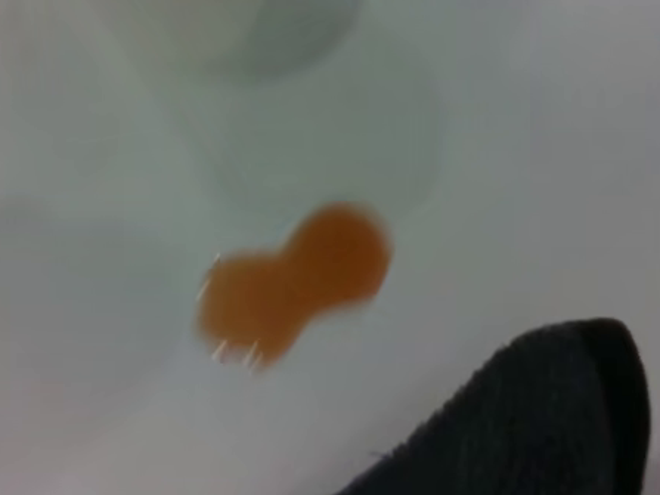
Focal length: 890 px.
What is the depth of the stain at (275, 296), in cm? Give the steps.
Actual size ~ 6.0 cm
Edges: (202, 335), (387, 238)
Size in pixels = sqrt((387 - 202)**2 + (335 - 238)**2) = 209 px
Distance = focal length * actual size / size in pixels = 890 * 6.0 / 209 = 25.6 cm
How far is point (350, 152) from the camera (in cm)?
27.5
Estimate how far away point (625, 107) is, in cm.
28.3
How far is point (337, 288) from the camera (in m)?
0.26
